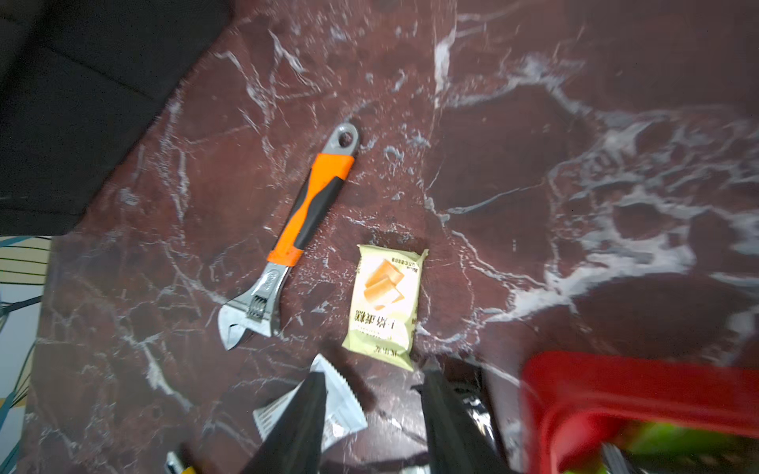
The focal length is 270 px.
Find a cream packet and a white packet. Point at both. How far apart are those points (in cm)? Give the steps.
Cream packet: at (388, 275), depth ≈ 18.2 cm
White packet: at (344, 413), depth ≈ 19.1 cm
Difference across the image ≈ 9.9 cm
Depth difference = 19.1 - 18.2 = 0.9 cm
Straight-line distance = sqrt(difference across the image^2 + depth difference^2) = sqrt(9.9^2 + 0.9^2) = 9.9 cm
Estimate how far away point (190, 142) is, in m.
0.272
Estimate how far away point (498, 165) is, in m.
0.179
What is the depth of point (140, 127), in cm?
28.5
